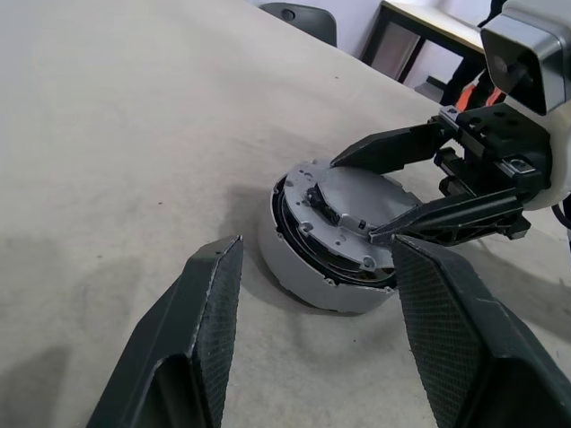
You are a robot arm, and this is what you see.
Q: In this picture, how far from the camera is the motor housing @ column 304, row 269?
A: about 6.0 inches
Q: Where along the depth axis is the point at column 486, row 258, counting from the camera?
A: about 8.9 inches
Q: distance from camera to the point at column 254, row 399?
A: about 4.8 inches
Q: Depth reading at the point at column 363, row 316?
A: about 6.4 inches
